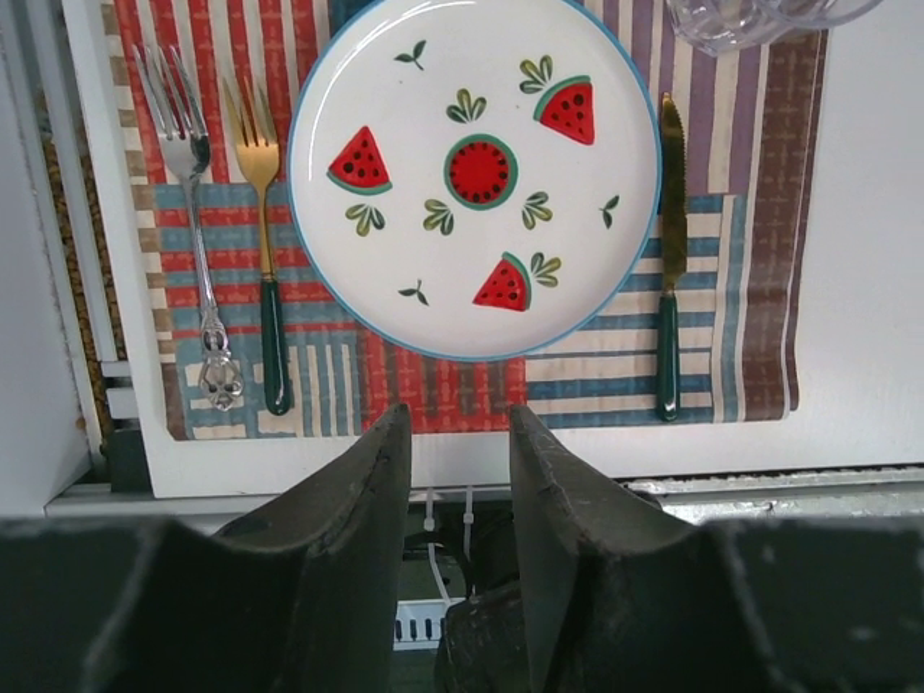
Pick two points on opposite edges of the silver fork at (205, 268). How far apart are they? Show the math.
Actual size ~ 20.3 cm
Edge pixels: (162, 50), (232, 404)
Size in pixels = sqrt((232 - 162)**2 + (404 - 50)**2) = 361 px
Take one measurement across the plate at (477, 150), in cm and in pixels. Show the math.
Actual size ~ 20.6 cm
Edge pixels: (289, 180), (659, 180)
Size in pixels = 659 - 289 = 370 px
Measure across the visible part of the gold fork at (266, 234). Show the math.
Actual size ~ 19.1 cm
Edge pixels: (246, 81), (290, 407)
Size in pixels = sqrt((290 - 246)**2 + (407 - 81)**2) = 329 px
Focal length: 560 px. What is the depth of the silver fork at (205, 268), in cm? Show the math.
Depth = focal length * actual size / size in pixels = 560 * 20.3 / 361 = 31.5 cm
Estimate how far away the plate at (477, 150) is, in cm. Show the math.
Depth = focal length * actual size / size in pixels = 560 * 20.6 / 370 = 31.2 cm
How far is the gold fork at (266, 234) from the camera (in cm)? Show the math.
Depth = focal length * actual size / size in pixels = 560 * 19.1 / 329 = 32.5 cm
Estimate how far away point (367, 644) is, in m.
0.082
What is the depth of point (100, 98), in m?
0.310
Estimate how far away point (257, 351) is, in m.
0.349
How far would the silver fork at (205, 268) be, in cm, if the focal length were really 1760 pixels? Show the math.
Depth = focal length * actual size / size in pixels = 1760 * 20.3 / 361 = 99.0 cm
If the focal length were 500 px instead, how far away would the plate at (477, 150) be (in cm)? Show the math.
Depth = focal length * actual size / size in pixels = 500 * 20.6 / 370 = 27.8 cm
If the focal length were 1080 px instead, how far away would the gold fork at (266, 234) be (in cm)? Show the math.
Depth = focal length * actual size / size in pixels = 1080 * 19.1 / 329 = 62.7 cm
